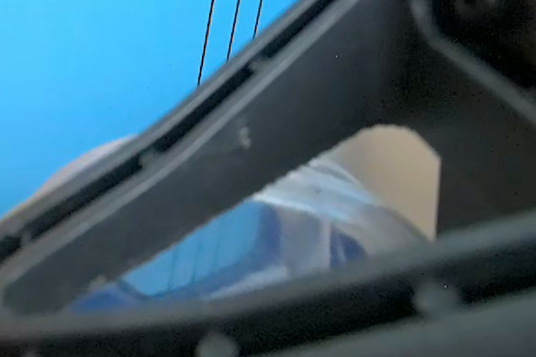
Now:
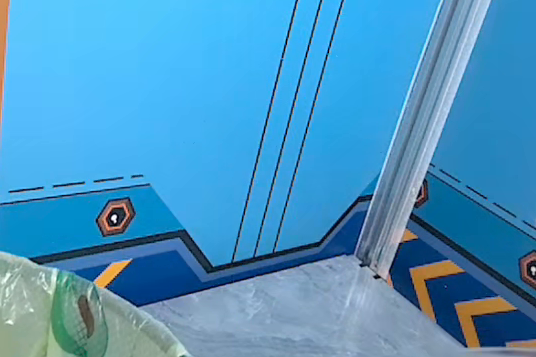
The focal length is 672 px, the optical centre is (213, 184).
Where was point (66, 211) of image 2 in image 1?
out of view
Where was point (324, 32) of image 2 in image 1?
[243, 38]
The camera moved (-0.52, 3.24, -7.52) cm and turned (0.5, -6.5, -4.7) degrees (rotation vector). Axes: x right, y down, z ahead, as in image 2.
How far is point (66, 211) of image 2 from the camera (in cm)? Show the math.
Match in image 1: out of view, so can't triangulate
Depth ≈ 68.1 cm
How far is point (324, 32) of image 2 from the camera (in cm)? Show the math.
Match in image 1: (243, 38)
Lens distortion: small, but non-square pixels can throw off triangulation
Depth ≈ 77.8 cm
